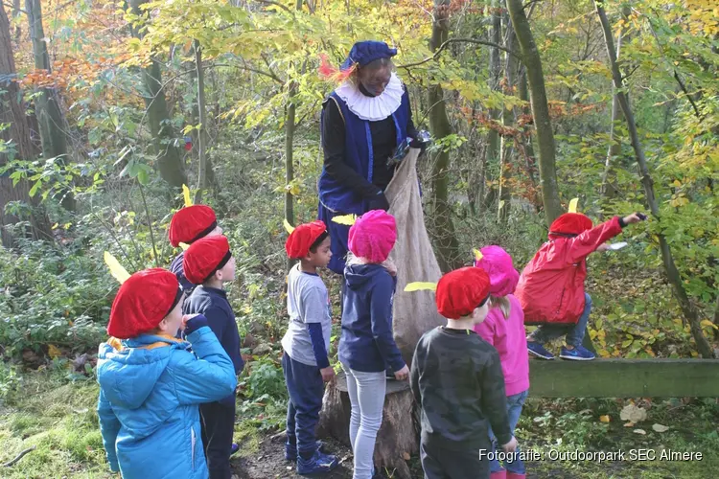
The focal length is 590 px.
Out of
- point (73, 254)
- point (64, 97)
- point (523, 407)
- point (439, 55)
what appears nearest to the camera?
point (523, 407)

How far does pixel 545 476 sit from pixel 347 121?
2633mm

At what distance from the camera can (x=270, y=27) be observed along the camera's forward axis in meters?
4.55

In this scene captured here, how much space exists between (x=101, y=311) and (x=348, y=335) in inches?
202

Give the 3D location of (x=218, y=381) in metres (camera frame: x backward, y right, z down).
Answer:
(-2.52, -0.61, 0.61)

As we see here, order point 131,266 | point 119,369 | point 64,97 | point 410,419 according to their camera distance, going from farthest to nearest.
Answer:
1. point 64,97
2. point 131,266
3. point 410,419
4. point 119,369

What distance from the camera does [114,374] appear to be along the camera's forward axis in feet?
7.93

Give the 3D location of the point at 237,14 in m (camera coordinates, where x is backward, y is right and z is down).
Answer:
(-4.30, -0.90, -1.65)

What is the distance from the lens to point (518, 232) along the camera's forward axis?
7109mm

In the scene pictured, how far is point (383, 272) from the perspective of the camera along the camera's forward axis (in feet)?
10.5

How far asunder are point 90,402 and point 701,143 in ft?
19.4

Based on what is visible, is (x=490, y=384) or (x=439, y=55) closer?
(x=490, y=384)

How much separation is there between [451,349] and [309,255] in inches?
47.3

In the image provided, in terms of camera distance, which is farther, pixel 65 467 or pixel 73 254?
pixel 73 254

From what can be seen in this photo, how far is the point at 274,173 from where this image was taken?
28.2ft

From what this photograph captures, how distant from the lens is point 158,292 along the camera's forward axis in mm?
2416

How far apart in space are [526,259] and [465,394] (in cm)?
438

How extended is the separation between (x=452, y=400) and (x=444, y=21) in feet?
15.7

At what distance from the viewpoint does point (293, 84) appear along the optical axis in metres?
6.05

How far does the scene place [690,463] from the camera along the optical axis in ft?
13.1

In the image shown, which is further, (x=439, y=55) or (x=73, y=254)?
(x=73, y=254)

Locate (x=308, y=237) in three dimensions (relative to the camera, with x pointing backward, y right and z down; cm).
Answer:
(-349, -30, -1)

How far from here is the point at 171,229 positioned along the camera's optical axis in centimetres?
372
